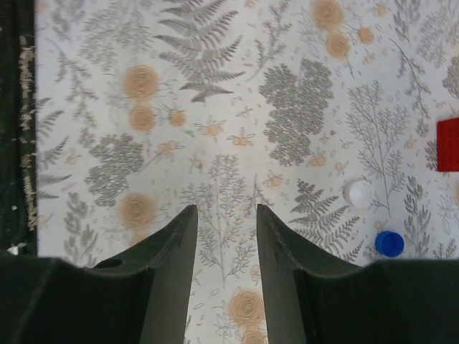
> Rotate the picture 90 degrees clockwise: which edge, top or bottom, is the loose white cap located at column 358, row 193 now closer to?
bottom
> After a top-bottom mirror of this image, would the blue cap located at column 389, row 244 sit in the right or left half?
right
